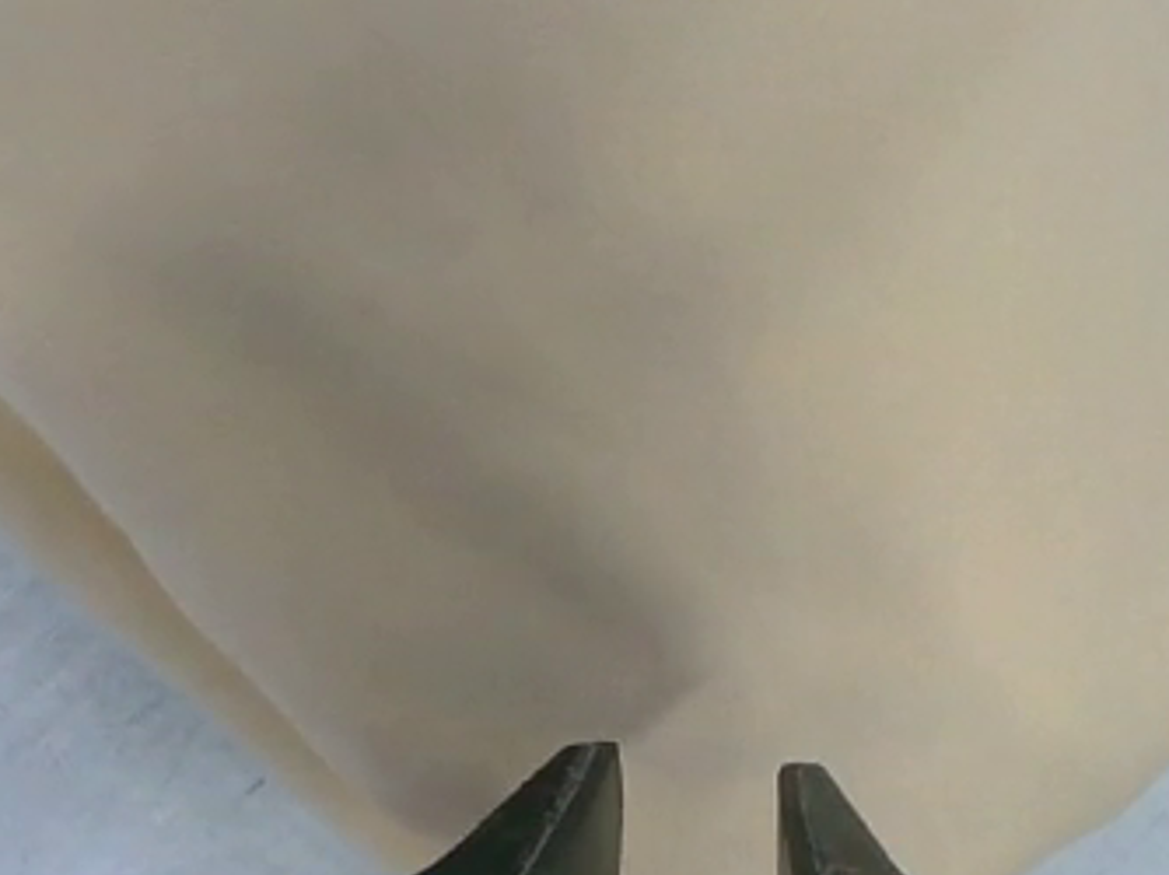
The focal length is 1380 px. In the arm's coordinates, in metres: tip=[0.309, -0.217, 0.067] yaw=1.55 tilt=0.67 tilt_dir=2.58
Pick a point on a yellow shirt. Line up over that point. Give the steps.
Yellow shirt: pixel (782, 299)
Where the gripper would land: (591, 664)
Gap right in the image ~ 0.026 m
Gap up in the image ~ 0.048 m
Image right, in the arm's axes = (cos(yaw), sin(yaw)) = (cos(1.55), sin(1.55)) = (0.021, 1.000)
Image up, in the arm's axes = (-sin(yaw), cos(yaw)) = (-1.000, 0.021)
Move = gap right * image right + gap up * image up = 0.026 * (0.021, 1.000) + 0.048 * (-1.000, 0.021) = (-0.047, 0.027) m
Target = tip + move = (0.309, -0.217) + (-0.047, 0.027) = (0.262, -0.190) m
Distance to move = sqrt((-0.047)**2 + 0.027**2) = 0.054 m
Lined up already (within 0.02 m)? 0.054 >= 0.02, so no
